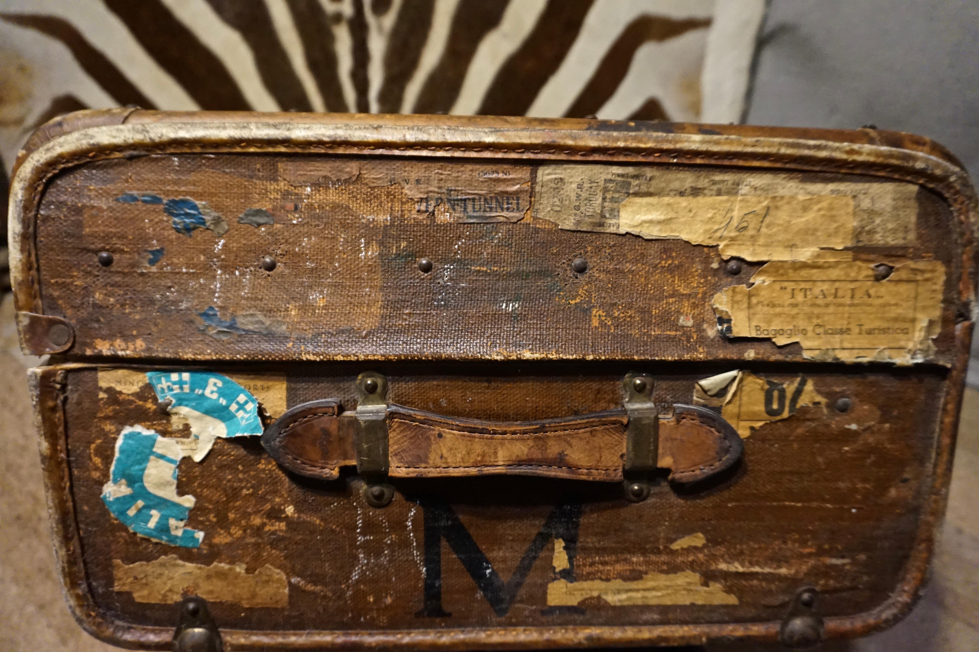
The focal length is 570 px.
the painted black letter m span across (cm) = 7.9
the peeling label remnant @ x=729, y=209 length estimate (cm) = 17.5
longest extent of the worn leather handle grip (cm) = 22.7
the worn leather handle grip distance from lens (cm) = 26.8
